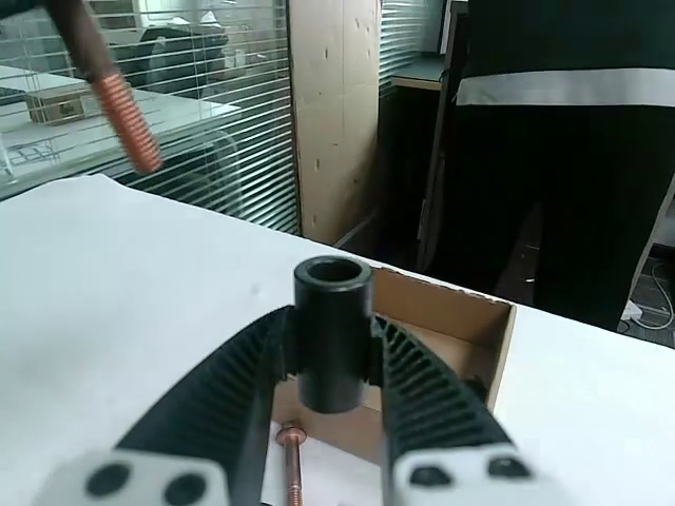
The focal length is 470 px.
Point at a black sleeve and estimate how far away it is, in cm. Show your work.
Location: (332, 370)
Endpoints: (328, 255), (340, 413)
Size in the image = sqrt((340 - 328)^2 + (413 - 255)^2) = 158 px
True size: about 4.6 cm
Distance from the camera = focal length * true size / size in the image = 470 * 4.6 / 158 = 13.7 cm
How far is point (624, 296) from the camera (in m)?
0.98
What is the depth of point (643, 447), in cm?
34.2
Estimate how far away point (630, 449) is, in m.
0.34
